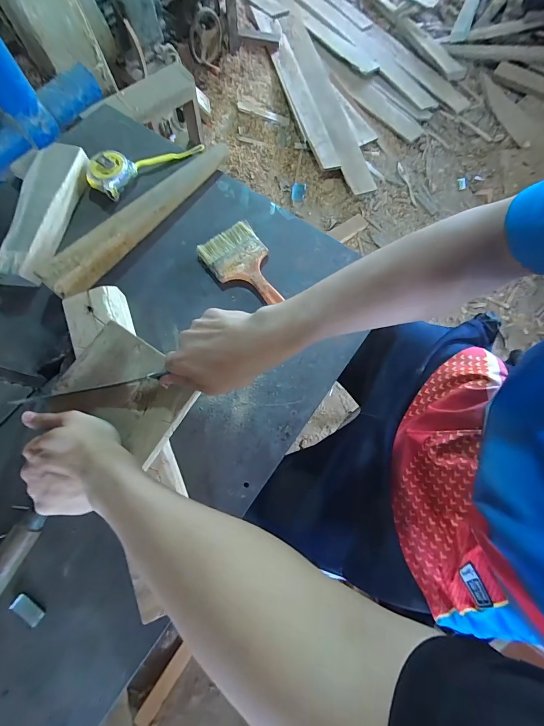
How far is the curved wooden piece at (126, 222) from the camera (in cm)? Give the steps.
Edges: (44, 284), (228, 154)
Physical span ≈ 35.1 cm
Span in the image = √((228 - 44)² + (284 - 154)²) = 225 px
Focal length ≈ 320 px
Distance = focal length × physical span / span in the image = 320 × 35.1 / 225 = 49.9 cm
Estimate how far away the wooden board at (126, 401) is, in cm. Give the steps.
Edges: (73, 363), (173, 433)
Physical span ≈ 14.3 cm
Span in the image = √((173 - 73)² + (433 - 363)²) = 122 px
Distance = focal length × physical span / span in the image = 320 × 14.3 / 122 = 37.5 cm
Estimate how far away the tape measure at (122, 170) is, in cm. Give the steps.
Edges: (109, 198), (202, 145)
Physical span ≈ 18.2 cm
Span in the image = √((202 - 109)² + (198 - 145)²) = 107 px
Distance = focal length × physical span / span in the image = 320 × 18.2 / 107 = 54.4 cm
